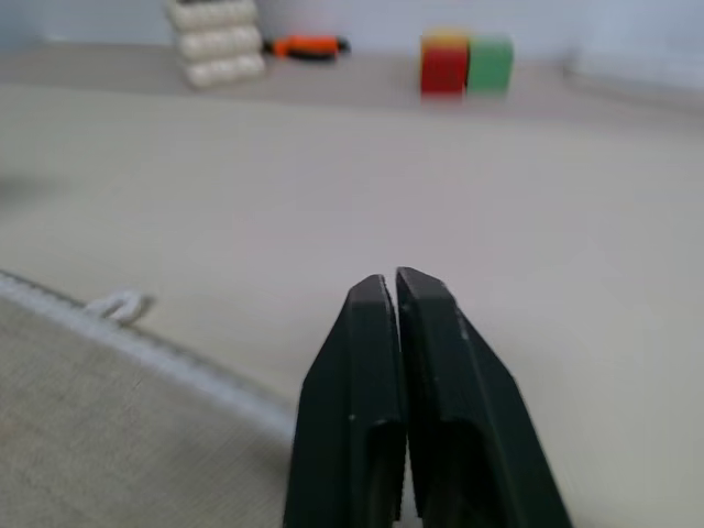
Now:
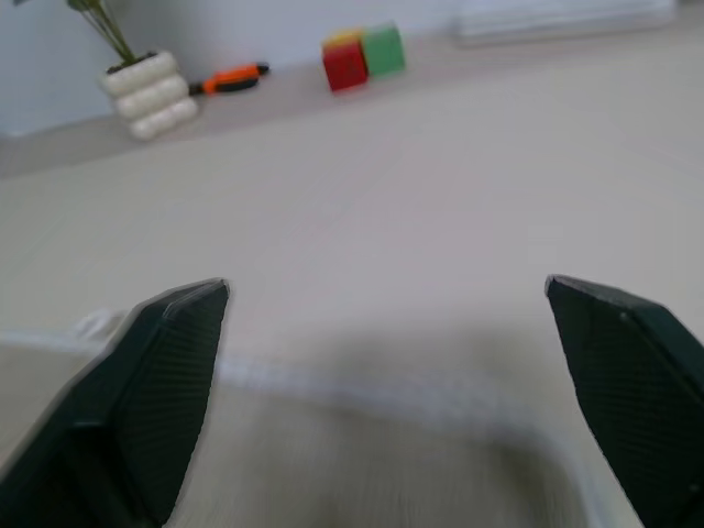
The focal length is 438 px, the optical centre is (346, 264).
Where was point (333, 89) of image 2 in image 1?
[423, 90]
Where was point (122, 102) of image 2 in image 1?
[187, 39]
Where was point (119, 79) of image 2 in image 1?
[192, 14]
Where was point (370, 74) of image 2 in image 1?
[468, 85]
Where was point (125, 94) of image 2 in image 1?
[193, 30]
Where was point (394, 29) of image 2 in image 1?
[509, 45]
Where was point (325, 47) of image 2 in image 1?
[425, 44]
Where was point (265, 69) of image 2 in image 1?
[344, 46]
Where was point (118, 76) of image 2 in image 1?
[191, 10]
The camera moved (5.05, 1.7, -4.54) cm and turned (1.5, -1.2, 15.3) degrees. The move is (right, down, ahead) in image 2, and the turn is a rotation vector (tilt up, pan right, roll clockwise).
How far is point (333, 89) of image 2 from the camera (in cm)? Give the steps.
Same point in image 1: (423, 90)
Lens distortion: small
With the camera's turn undone = (423, 90) rotated by (-1.5, 1.2, -15.3) degrees = (385, 87)
Shift in x = 385 − 333 = 52 px
Pixels from centre = 385 − 346 = 39 px
Depth = (focal length × move right − pixels from centre × move ahead) ÷ shift = (438 × 5.05 − 39 × (-4.54)) ÷ 52 = (2211.9 − (-177.06)) ÷ 52 = 2388.96 ÷ 52 = 45.9 cm
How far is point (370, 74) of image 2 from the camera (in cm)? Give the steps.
Same point in image 1: (468, 85)
Lens distortion: small
With the camera's turn undone = (468, 85) rotated by (-1.5, 1.2, -15.3) degrees = (427, 71)
Shift in x = 427 − 370 = 57 px
Pixels from centre = 427 − 346 = 81 px
Depth = (focal length × move right − pixels from centre × move ahead) ÷ shift = (438 × 5.05 − 81 × (-4.54)) ÷ 57 = (2211.9 − (-367.74)) ÷ 57 = 2579.64 ÷ 57 = 45.3 cm
